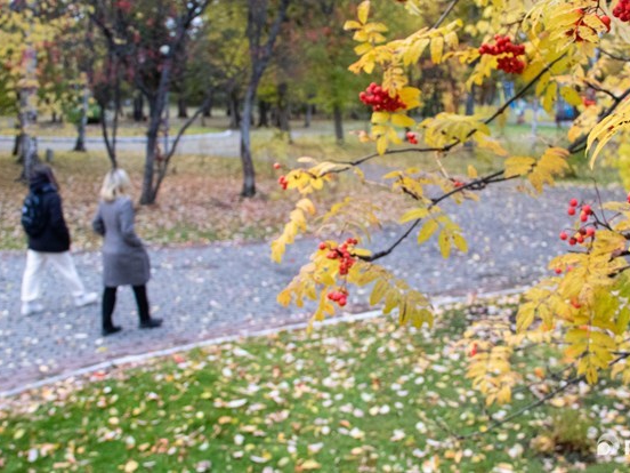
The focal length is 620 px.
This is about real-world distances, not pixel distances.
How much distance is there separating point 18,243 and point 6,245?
7.6 inches

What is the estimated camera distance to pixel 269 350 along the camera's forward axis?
21.1ft

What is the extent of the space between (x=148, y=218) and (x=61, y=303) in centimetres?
492

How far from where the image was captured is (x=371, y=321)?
7.22 m

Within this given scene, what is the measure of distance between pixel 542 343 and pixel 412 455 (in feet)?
6.08

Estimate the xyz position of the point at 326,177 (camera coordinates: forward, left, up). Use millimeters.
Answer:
(2798, -55, 267)

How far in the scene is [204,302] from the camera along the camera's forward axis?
318 inches

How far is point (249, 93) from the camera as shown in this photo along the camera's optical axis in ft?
47.3

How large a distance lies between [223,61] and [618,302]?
17.3m

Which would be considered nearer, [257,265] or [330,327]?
[330,327]

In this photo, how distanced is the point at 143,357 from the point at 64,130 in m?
31.9

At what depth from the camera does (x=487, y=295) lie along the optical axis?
8090mm

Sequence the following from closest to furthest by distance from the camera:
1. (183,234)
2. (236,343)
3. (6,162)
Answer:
(236,343) → (183,234) → (6,162)

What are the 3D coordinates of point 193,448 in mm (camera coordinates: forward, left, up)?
(4602, 894, -1563)

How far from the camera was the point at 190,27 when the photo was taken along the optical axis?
14152mm

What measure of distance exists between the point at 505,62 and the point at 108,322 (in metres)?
5.31

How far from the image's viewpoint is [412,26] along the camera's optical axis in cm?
1940

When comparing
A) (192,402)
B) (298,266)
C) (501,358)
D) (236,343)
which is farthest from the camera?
(298,266)

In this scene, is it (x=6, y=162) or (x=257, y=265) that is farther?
(x=6, y=162)

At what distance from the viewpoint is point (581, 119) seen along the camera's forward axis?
360 centimetres

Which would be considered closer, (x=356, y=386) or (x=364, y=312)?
(x=356, y=386)

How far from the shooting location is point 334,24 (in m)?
19.8

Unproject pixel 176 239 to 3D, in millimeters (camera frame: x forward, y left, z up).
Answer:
(11265, 2495, -52)
